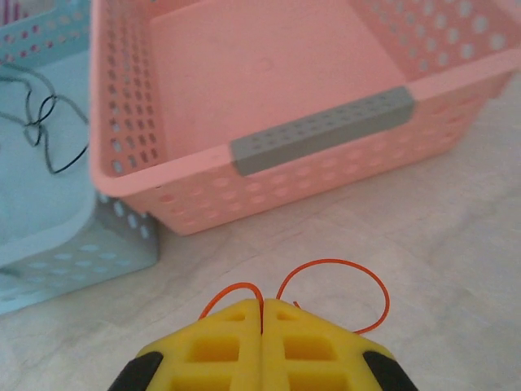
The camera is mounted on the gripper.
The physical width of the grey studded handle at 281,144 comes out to 1.6 centimetres.
